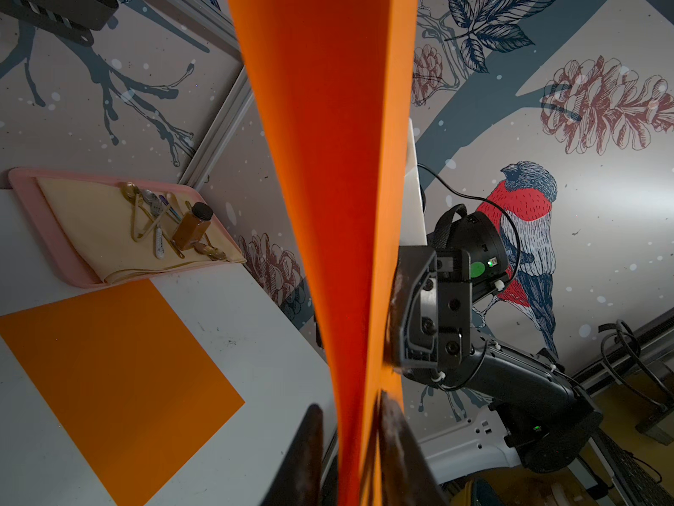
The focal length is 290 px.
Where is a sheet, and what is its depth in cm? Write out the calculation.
Pixel: (120, 380)
Endpoints: (73, 298), (186, 461)
Span in pixels = √((186 − 73)² + (461 − 298)²) = 198 px
True span ≈ 29.2 cm
Distance from the camera = focal length × true span ÷ span in pixels = 290 × 29.2 ÷ 198 = 42.8 cm
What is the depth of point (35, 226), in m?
0.477
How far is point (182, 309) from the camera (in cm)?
56.7
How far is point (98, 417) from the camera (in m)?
0.375
